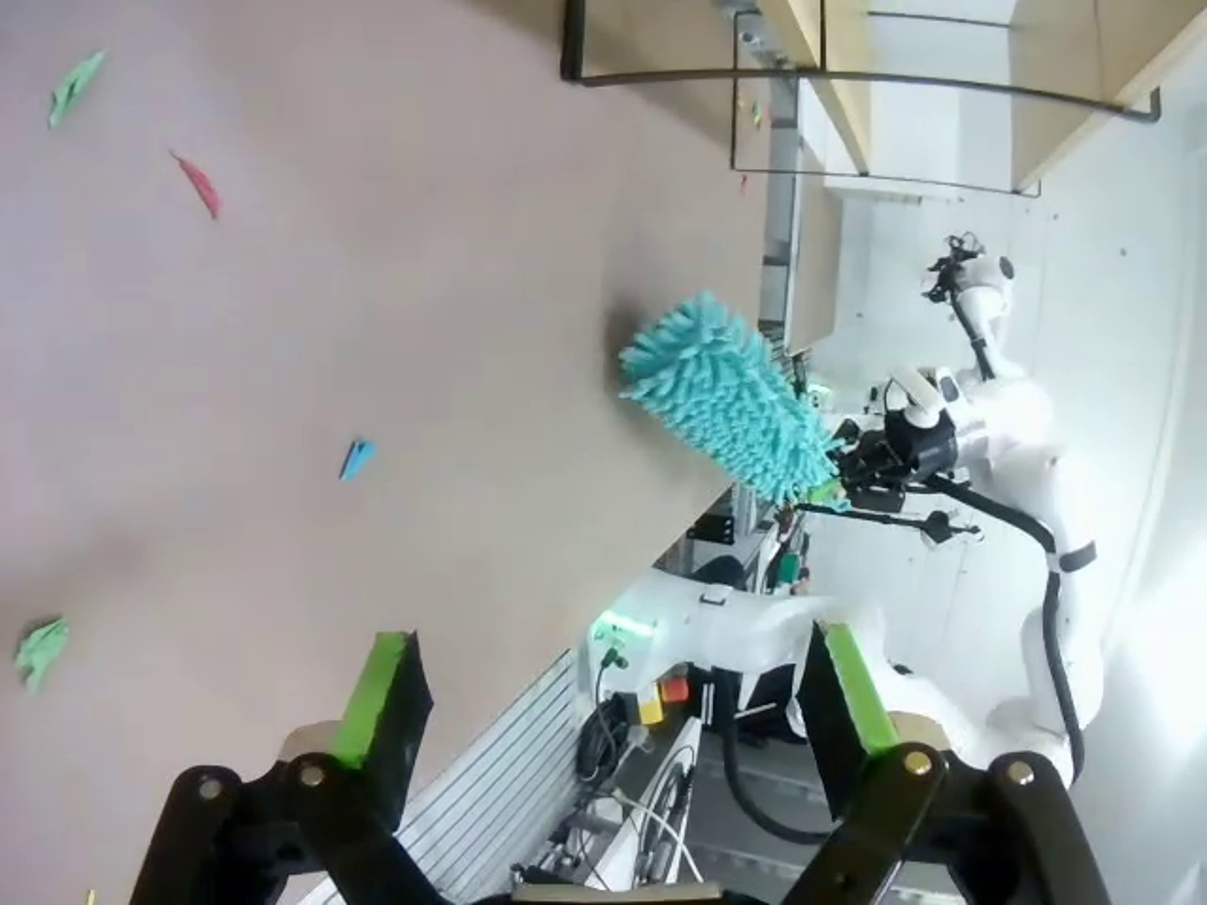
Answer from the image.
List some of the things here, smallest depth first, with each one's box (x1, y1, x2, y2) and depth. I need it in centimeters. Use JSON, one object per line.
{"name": "blue clothespin", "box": [339, 439, 377, 481], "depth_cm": 29.1}
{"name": "wooden shelf", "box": [758, 0, 871, 172], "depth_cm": 41.6}

